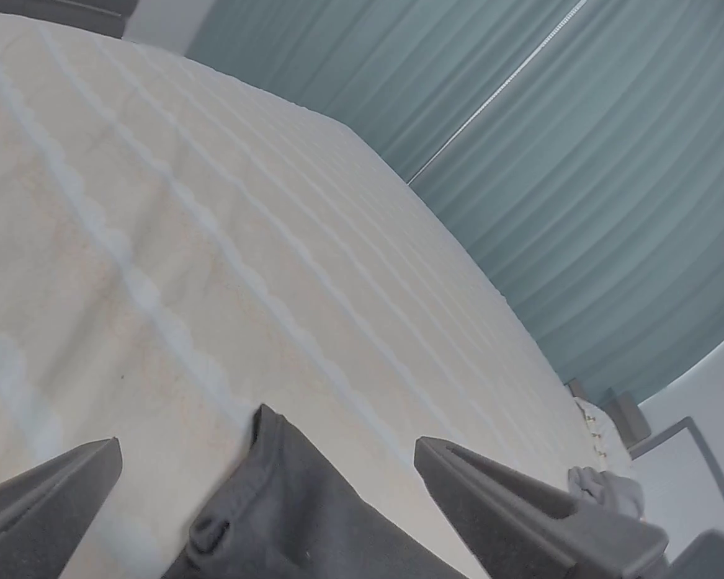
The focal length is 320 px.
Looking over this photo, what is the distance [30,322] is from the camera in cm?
8.3

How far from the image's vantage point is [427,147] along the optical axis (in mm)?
1472

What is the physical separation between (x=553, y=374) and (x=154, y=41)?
275.3 centimetres

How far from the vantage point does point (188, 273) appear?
16.8 cm

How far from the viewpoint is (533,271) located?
1505 mm

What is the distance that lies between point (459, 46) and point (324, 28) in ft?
2.263

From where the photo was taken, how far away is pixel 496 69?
1.285 meters

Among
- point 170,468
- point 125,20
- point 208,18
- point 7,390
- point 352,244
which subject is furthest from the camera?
point 208,18

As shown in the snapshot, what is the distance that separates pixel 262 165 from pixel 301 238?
0.119m

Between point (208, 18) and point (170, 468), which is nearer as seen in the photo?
point (170, 468)

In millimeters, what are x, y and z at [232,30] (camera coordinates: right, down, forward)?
(-687, -1615, 1525)

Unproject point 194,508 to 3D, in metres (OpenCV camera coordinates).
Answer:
(-0.061, 0.089, 0.099)

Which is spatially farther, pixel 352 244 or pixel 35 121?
pixel 352 244

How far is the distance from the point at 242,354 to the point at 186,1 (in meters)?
2.388

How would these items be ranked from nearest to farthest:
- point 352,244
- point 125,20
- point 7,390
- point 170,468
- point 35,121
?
point 7,390, point 170,468, point 35,121, point 352,244, point 125,20

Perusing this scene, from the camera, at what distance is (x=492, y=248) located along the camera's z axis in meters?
1.525

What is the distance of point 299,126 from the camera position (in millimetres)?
634

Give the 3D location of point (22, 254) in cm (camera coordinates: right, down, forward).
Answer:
(-14.9, -1.7, 9.1)

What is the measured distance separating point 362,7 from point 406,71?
1.403 ft

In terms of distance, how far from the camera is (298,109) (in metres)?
0.776

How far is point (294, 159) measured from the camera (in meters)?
0.440

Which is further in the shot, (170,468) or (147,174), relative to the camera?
(147,174)

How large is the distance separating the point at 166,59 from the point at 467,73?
138.7 cm
